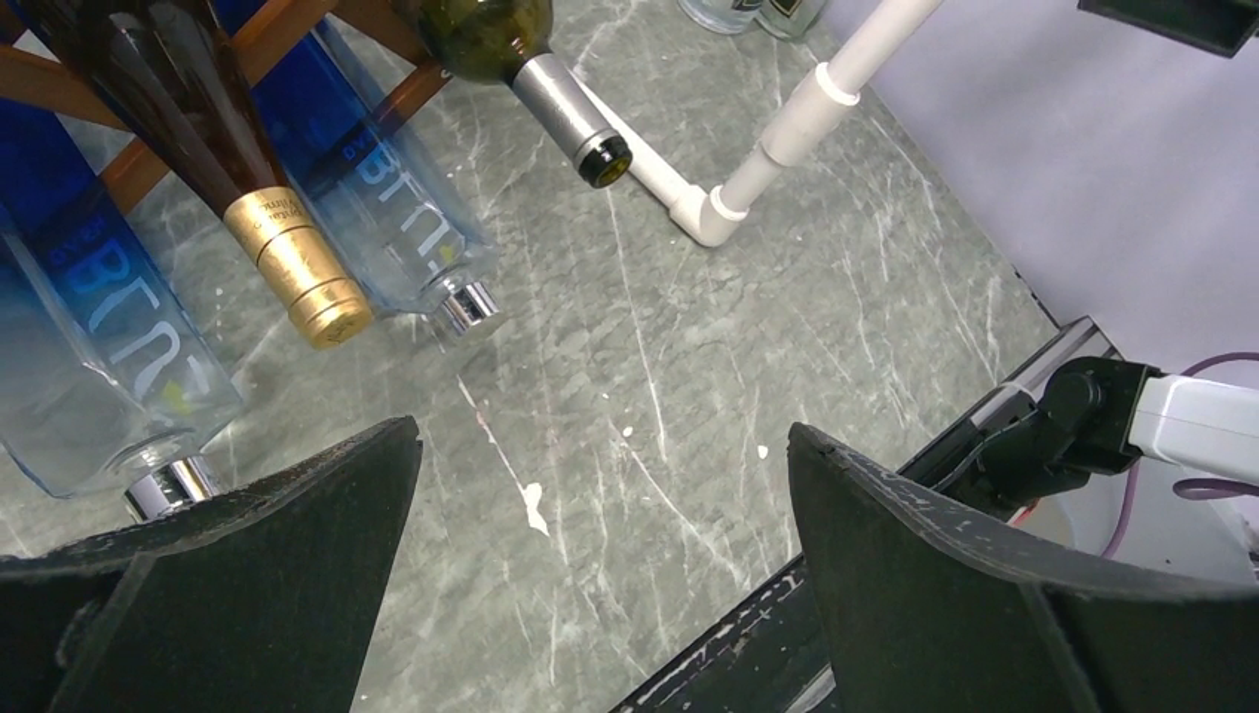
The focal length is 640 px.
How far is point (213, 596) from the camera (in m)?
0.075
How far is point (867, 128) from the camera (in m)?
0.701
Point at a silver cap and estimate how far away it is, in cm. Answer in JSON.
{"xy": [181, 483], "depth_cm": 25.7}
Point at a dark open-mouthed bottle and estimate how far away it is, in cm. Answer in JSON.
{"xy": [146, 48], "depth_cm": 25.0}
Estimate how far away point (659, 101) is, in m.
0.589
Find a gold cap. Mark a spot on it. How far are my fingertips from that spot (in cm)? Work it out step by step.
Where the fingertips would meet: at (601, 436), depth ≈ 14.9 cm
Gold cap: at (273, 229), depth ≈ 24.9 cm
Forward = object depth - fingertip depth = 24.9 - 14.9 = 10.0 cm
Right of the fingertips ≈ -13.2 cm
Down from the fingertips ≈ -6.9 cm
Total distance = √(forward² + right² + down²) = √(10.0² + (-13.2)² + (-6.9)²) = 17.9 cm
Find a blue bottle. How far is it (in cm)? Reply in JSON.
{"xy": [119, 397], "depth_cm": 24.7}
